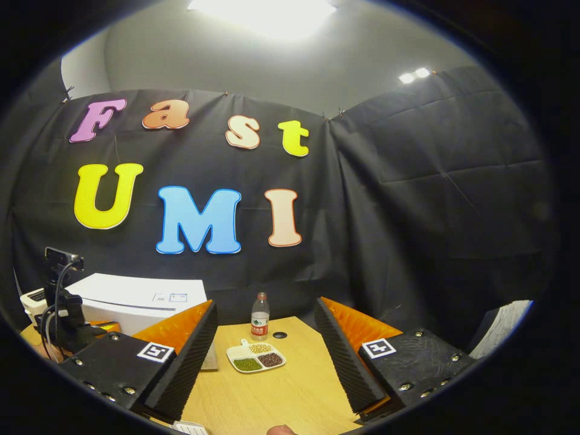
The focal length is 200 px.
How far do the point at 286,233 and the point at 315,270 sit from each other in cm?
27.4

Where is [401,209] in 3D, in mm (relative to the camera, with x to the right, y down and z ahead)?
(476, -38, 724)

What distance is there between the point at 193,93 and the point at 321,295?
4.654 feet

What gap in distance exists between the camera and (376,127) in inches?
32.36

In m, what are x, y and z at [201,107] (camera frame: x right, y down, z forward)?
(-0.431, -0.652, 0.769)

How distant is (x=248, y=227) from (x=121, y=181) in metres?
0.59

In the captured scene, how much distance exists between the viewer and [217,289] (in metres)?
0.69

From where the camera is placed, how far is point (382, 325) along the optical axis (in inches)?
3.85

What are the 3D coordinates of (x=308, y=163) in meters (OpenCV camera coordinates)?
(0.108, -0.338, 1.028)

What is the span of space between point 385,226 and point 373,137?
50.4cm

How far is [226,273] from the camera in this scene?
0.72 meters

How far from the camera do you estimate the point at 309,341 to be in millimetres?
555

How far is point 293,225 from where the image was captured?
0.91m

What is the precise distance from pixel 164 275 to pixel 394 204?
3.277 ft

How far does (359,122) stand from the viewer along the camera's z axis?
91.8 cm

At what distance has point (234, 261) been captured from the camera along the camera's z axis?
2.474 ft

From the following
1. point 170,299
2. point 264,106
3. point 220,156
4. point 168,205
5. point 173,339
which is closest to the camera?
point 173,339

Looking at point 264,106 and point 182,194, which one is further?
point 264,106

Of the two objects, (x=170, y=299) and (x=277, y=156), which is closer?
(x=170, y=299)

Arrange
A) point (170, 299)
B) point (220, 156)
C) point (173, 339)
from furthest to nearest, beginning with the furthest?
point (220, 156), point (170, 299), point (173, 339)

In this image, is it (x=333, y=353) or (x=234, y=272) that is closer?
(x=333, y=353)

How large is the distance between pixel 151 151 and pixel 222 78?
52.15 inches

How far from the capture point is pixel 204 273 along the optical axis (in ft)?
2.23
